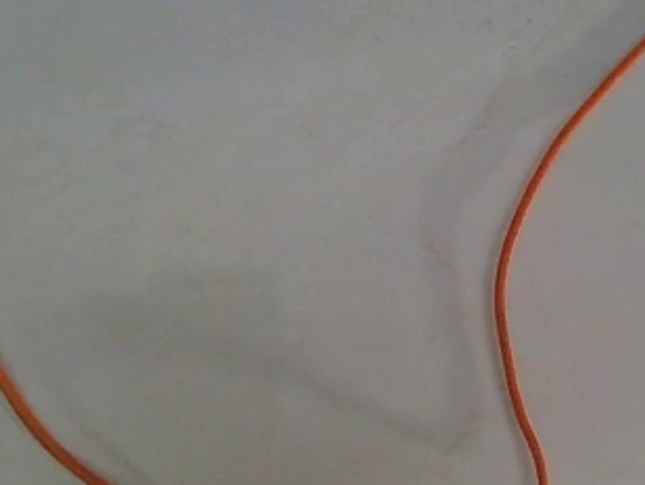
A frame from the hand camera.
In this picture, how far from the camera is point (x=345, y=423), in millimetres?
That's 143 mm.
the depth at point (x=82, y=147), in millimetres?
Depth: 142 mm.
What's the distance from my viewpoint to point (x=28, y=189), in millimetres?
Close to 140 mm.
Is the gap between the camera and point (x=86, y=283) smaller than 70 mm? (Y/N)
N
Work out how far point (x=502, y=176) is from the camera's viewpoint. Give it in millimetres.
I'd estimate 152 mm.
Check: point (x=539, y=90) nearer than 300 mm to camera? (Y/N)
Y
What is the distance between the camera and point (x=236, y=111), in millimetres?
It's roughly 147 mm from the lens.
